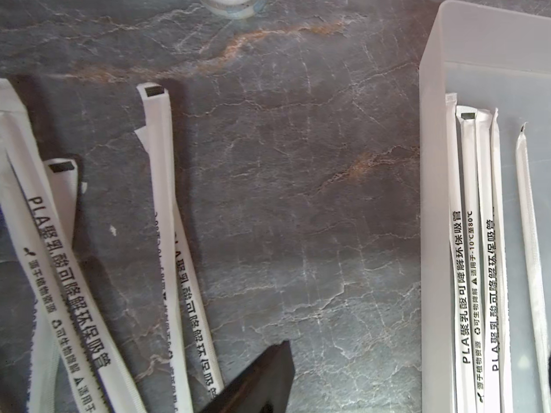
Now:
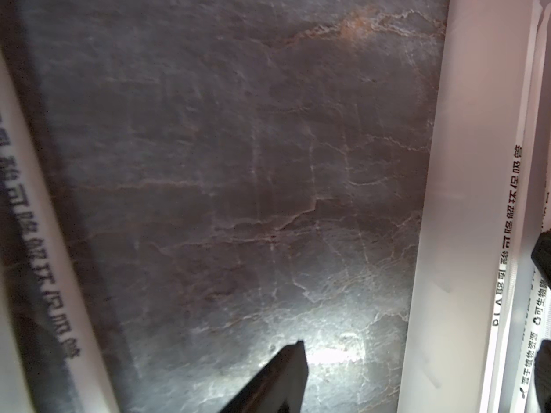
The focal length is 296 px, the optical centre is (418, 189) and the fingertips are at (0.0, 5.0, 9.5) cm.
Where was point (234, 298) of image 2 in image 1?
[298, 359]
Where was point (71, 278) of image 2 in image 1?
[213, 351]
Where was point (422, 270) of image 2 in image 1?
[424, 328]
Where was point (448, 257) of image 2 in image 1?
[433, 316]
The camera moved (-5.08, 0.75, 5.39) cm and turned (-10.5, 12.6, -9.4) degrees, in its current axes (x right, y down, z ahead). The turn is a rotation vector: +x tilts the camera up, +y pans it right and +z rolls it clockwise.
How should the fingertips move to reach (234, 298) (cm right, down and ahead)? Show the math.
Match in image 1: (298, 359)
Lens distortion: small
With the camera's turn undone = (298, 359) rotated by (10.5, -12.6, 9.4) degrees = (203, 282)
Shift in x = 203 - 234 = -31 px
Pixels from centre = 203 - 418 = -215 px
Depth = (focal length * move right - pixels from centre * move ahead) / shift = (296 * (-5.08) - (-215) * 5.39) / (-31) = (-1503.68 - (-1158.85)) / (-31) = -344.83 / (-31) = 11.1 cm
Right of the camera ~ -6.9 cm
Down from the camera ~ 3.8 cm
Offset = (right, down, depth) - fingertips = (-6.9, 3.8, 11.1) - (0.0, 5.0, 9.5) = (-6.9, -1.2, 1.6) cm
If I closed now, would that point be between the fingertips? no
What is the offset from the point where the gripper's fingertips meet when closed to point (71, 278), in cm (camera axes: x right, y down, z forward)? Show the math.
Match in image 1: (213, 351)
Lens distortion: small
With the camera's turn undone = (213, 351) rotated by (10.5, -12.6, 9.4) degrees = (96, 267)
Shift in x = 96 - 71 = 25 px
Pixels from centre = 96 - 418 = -322 px
Depth = (focal length * move right - pixels from centre * move ahead) / shift = (296 * (-5.08) - (-322) * 5.39) / 25 = (-1503.68 - (-1735.58)) / 25 = 231.9 / 25 = 9.3 cm
Right of the camera ~ -10.9 cm
Down from the camera ~ 2.6 cm
Offset = (right, down, depth) - fingertips = (-10.9, 2.6, 9.3) - (0.0, 5.0, 9.5) = (-10.9, -2.4, -0.2) cm
If I closed now, would that point be between the fingertips? no
